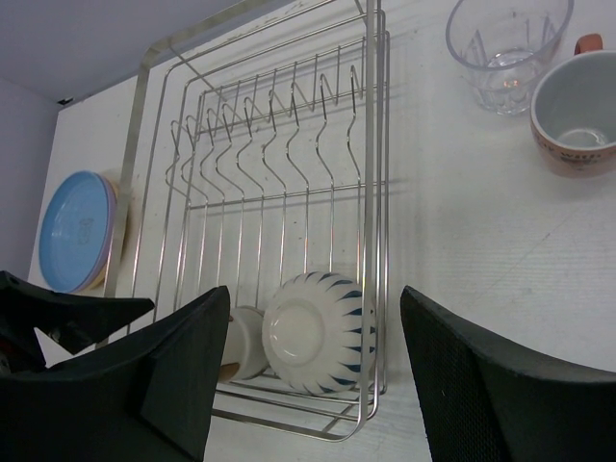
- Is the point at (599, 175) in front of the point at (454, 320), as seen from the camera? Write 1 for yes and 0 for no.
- 0
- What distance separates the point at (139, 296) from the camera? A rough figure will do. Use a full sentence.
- From the lens, the point at (139, 296) is about 55 cm away.
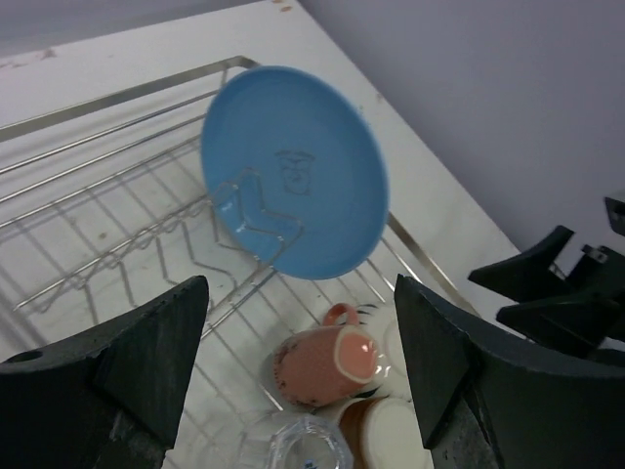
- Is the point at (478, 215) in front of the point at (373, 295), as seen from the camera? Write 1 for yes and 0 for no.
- 0
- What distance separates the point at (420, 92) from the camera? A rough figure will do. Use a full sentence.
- From the lens, the point at (420, 92) is about 70 cm away.
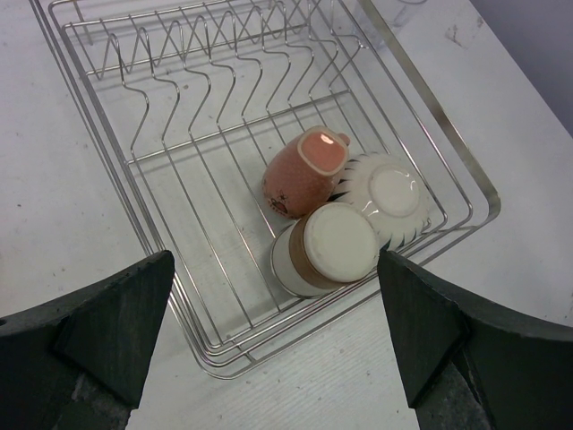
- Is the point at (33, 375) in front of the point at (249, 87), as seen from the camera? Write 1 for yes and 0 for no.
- 1
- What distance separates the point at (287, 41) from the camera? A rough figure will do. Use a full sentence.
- From the lens, the point at (287, 41) is about 46 cm away.
